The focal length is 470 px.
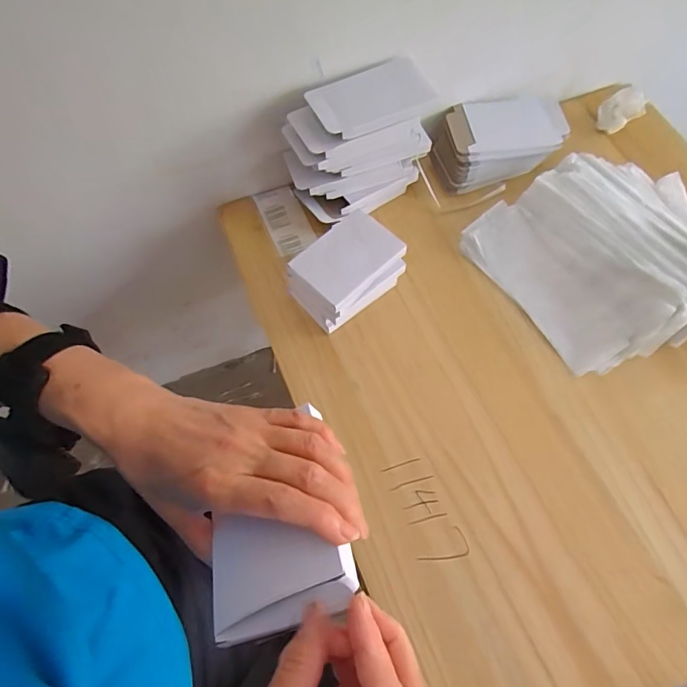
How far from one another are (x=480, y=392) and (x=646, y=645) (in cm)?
30.5

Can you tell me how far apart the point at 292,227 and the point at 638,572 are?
0.606 m

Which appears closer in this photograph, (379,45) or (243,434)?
(243,434)

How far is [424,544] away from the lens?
1.676 feet

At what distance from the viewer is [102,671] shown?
0.344 meters

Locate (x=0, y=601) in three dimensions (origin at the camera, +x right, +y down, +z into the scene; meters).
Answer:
(-0.192, 0.144, 0.266)

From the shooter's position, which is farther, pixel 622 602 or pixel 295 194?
pixel 295 194

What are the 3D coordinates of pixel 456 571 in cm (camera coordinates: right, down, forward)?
(12.2, 24.5, 49.7)

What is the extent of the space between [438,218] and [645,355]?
33.0 centimetres

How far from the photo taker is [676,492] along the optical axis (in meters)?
0.539

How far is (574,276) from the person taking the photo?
1.991ft

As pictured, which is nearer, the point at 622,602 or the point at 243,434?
the point at 243,434

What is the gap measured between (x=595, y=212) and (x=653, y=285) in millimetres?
123

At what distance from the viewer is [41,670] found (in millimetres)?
275

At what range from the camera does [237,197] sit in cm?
72.0

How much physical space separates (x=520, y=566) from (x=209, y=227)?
610 millimetres

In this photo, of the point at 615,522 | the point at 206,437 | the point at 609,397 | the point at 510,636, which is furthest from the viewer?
the point at 609,397

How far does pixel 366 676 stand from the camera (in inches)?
8.28

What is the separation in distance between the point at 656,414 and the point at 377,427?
0.348 meters

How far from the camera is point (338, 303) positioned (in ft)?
1.770

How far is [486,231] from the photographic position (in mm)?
644

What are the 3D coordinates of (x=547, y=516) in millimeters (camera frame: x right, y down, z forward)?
(233, 197, 525)

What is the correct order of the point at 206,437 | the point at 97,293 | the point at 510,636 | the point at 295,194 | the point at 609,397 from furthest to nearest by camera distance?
the point at 97,293
the point at 295,194
the point at 609,397
the point at 510,636
the point at 206,437
